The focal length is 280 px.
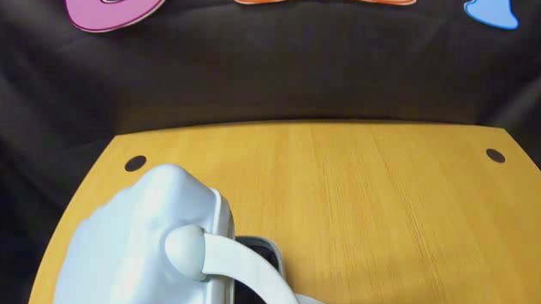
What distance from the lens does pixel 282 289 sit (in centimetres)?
11.6

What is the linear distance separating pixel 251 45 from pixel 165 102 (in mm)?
243

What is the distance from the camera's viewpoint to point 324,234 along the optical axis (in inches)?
15.13

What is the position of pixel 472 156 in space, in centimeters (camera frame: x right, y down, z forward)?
(44.6, -1.1, 49.6)

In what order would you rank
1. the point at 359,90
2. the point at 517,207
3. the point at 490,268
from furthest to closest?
the point at 359,90 > the point at 517,207 > the point at 490,268

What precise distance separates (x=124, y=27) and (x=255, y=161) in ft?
1.409

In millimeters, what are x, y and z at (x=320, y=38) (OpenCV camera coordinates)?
(87, -252, 484)

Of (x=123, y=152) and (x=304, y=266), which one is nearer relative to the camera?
(x=304, y=266)

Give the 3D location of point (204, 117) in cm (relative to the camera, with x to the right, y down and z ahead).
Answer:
(-15.6, -9.5, 63.2)

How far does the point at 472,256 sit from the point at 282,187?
35.1cm

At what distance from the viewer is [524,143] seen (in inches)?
20.68

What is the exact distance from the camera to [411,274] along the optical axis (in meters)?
0.307

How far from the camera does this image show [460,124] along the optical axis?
1.961 feet

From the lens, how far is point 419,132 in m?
0.578

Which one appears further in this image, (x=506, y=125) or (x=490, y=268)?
(x=506, y=125)

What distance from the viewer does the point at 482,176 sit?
1.456 ft

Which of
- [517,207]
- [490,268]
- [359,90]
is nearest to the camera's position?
[490,268]

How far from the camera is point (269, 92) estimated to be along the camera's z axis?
0.580 m

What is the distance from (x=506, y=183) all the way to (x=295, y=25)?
562 mm

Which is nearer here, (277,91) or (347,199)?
(347,199)

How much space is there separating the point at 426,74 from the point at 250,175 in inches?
17.92

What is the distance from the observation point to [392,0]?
0.408 m

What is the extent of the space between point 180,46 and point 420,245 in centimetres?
59.1
